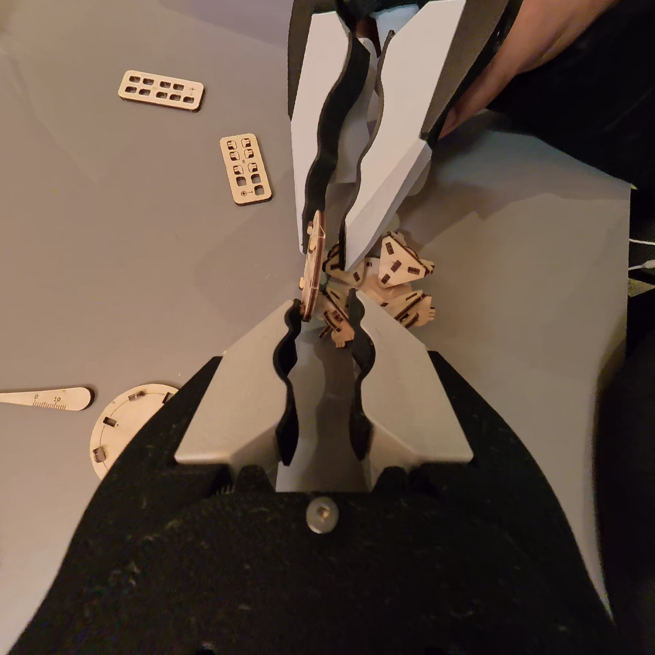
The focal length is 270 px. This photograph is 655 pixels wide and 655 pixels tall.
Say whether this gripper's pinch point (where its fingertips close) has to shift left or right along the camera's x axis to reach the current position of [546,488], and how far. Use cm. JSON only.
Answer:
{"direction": "right", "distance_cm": 4.6}

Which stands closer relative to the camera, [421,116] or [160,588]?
[160,588]

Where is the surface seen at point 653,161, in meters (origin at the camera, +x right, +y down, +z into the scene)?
(0.233, -0.119, 0.196)

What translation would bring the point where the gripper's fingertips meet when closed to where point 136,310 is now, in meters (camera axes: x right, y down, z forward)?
(-0.110, 0.005, 0.006)

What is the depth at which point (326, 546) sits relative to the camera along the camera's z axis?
4.6 cm

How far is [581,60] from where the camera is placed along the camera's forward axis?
0.158m

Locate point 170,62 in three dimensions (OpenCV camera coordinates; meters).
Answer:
(-0.116, -0.196, 0.204)

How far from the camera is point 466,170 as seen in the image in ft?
0.676

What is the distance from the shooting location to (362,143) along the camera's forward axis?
16.0 centimetres

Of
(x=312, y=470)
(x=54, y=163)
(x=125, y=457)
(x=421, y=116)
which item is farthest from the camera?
(x=54, y=163)

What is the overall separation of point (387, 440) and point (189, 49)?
301mm

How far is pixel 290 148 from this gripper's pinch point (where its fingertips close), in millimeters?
124

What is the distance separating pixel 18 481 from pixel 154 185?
0.580 feet

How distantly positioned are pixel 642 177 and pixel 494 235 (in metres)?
0.131

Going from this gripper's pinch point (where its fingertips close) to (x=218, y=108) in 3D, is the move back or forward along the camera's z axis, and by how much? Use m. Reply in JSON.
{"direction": "forward", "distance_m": 0.045}

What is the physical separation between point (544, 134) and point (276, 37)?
0.226 m

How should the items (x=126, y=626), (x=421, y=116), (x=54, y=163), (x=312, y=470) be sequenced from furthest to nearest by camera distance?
(x=54, y=163)
(x=312, y=470)
(x=421, y=116)
(x=126, y=626)

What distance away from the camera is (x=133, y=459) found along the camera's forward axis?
0.062 m

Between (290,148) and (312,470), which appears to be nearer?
(312,470)

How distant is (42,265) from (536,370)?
0.995 feet

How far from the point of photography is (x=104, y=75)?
19.5cm

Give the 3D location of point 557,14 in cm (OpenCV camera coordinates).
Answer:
(9.9, -13.5, 11.8)

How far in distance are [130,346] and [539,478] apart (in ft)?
0.601

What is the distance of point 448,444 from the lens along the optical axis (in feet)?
0.219

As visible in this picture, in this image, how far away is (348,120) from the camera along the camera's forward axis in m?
0.143

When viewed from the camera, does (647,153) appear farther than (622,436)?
Yes

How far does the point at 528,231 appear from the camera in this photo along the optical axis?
0.649 ft
